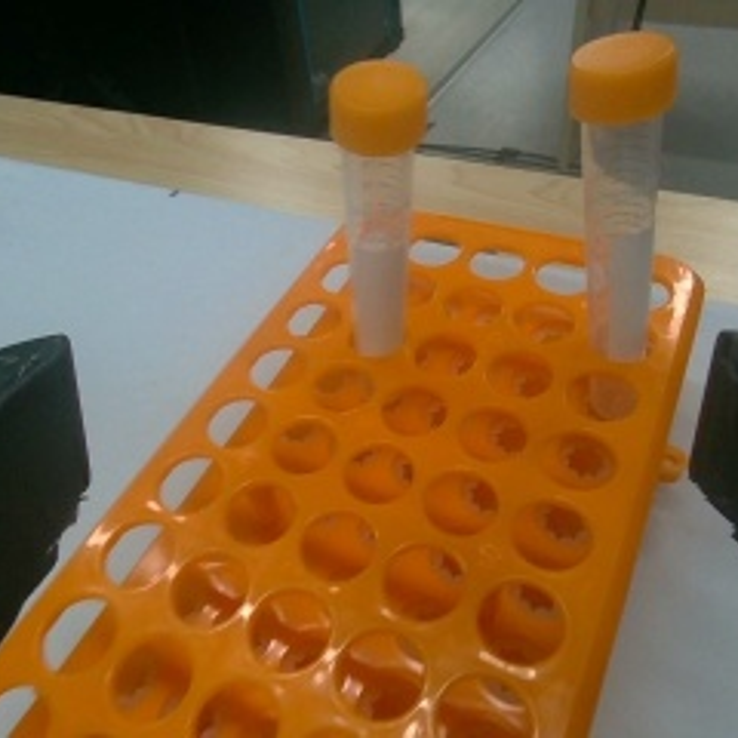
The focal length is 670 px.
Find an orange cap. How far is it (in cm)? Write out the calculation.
Pixel: (625, 66)
Opposite edges: (570, 78), (674, 78)
Span in pixels = 674 − 570 = 104 px
Actual span ≈ 2.1 cm
Distance from the camera = focal length × actual span / span in pixels = 670 × 2.1 / 104 = 13.5 cm
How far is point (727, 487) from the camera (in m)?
0.08
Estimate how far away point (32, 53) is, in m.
1.36
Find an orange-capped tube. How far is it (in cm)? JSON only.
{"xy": [379, 87], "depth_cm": 14.1}
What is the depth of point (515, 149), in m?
1.64
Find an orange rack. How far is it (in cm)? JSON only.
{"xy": [349, 576], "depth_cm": 15.8}
